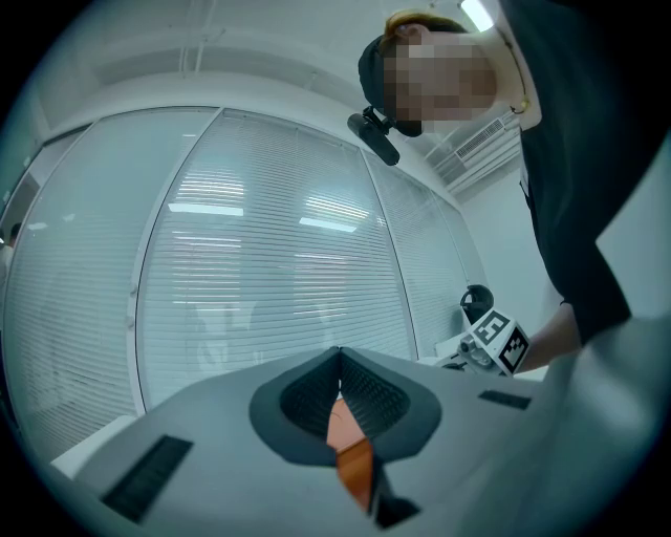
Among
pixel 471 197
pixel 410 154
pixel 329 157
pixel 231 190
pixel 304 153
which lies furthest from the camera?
pixel 471 197

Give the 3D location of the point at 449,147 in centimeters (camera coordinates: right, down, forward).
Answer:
(178.9, -190.2, 181.9)

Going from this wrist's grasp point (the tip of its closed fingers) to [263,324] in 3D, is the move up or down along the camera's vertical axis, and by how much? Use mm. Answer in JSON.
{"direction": "down", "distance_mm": 129}

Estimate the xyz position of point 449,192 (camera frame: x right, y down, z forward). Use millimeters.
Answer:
(1828, -1213, 2096)

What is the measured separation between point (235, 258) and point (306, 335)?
1.169ft

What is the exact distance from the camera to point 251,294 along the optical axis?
473 millimetres

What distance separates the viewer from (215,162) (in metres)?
0.53

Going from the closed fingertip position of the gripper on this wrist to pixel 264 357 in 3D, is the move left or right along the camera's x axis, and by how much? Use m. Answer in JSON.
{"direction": "left", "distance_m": 0.230}

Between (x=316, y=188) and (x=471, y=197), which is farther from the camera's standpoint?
(x=471, y=197)

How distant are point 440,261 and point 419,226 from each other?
326 mm

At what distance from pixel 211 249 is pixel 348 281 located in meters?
0.53

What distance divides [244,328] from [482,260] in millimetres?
2808

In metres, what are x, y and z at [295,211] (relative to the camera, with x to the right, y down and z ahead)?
(-0.177, -0.242, 0.650)

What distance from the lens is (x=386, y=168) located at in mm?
1214

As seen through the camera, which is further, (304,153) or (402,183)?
(402,183)

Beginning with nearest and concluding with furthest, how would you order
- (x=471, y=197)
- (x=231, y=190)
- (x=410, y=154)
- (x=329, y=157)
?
(x=231, y=190) → (x=329, y=157) → (x=410, y=154) → (x=471, y=197)

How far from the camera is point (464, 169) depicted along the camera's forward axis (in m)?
1.88

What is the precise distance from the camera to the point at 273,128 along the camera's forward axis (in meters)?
0.77

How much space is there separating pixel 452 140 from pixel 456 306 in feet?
8.29

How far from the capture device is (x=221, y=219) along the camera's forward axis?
489mm

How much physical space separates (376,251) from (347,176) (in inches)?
20.24

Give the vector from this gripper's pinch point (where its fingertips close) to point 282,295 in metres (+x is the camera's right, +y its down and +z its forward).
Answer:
(-0.191, 0.042, 0.411)

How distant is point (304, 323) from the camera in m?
0.53

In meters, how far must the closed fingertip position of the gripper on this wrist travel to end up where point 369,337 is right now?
0.57

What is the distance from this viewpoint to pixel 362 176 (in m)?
0.98

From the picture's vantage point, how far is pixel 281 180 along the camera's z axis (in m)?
0.67
